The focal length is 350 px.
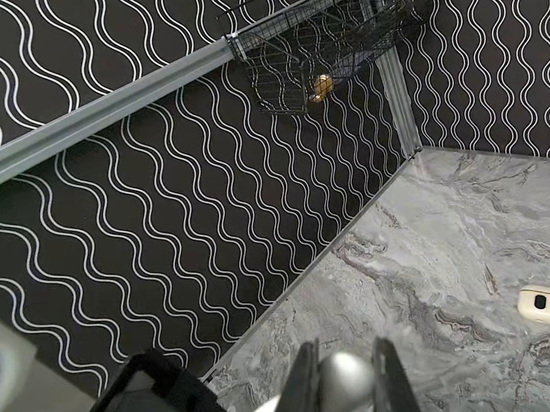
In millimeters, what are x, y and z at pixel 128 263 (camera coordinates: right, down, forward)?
(-196, 71, 559)

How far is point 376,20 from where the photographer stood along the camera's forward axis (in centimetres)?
64.1

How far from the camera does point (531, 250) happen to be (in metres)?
0.47

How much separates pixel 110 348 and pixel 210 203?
0.744ft

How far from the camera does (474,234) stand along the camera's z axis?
542 mm

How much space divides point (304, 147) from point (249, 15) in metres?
0.24

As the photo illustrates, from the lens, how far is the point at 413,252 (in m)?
0.58

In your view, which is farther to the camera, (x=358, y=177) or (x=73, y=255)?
(x=358, y=177)

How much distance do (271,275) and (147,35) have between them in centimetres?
43.5

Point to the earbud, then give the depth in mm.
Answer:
[345, 376], 87 mm

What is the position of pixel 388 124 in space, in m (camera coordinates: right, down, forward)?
(0.284, -0.193, 0.826)

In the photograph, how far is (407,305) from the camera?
20.15 inches

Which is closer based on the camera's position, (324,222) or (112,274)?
(112,274)

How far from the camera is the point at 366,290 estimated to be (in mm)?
573

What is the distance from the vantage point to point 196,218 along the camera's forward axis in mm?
602

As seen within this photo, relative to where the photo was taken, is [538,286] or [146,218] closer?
[538,286]

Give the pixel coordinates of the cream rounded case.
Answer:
(541, 303)

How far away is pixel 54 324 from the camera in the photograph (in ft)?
1.73

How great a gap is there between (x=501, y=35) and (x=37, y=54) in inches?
27.77
